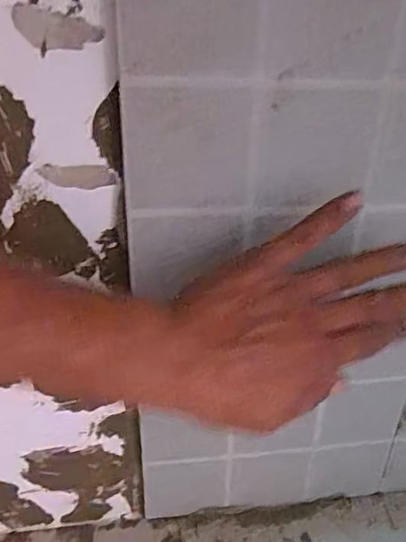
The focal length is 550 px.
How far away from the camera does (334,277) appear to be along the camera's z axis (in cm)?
33.6

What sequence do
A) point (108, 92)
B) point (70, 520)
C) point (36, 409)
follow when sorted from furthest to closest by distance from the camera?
point (70, 520)
point (36, 409)
point (108, 92)

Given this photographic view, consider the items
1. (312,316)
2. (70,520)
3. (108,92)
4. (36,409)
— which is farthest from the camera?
(70,520)

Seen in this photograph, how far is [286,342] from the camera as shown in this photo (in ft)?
1.021

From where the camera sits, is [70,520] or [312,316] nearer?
[312,316]

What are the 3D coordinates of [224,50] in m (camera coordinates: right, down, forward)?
(0.013, -0.126, 0.329)

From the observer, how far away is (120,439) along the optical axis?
0.502m

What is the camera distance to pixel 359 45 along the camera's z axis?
0.340m

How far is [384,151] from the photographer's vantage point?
37.5 cm

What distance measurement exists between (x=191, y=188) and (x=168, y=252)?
50mm

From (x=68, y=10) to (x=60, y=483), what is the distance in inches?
15.88

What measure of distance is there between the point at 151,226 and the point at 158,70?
0.101 meters

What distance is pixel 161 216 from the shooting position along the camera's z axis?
38.4 cm

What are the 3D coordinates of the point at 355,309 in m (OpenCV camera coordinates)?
(0.093, 0.024, 0.330)

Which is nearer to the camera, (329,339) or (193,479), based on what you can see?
(329,339)

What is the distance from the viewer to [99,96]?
356mm

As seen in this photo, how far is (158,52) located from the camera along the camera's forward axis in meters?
0.331

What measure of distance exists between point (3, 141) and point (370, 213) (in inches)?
9.96

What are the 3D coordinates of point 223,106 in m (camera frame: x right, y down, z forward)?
(0.013, -0.100, 0.349)

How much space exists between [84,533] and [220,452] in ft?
0.539

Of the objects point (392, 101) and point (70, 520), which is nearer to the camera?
point (392, 101)

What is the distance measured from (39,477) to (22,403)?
0.307ft

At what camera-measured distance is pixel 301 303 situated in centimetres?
32.1
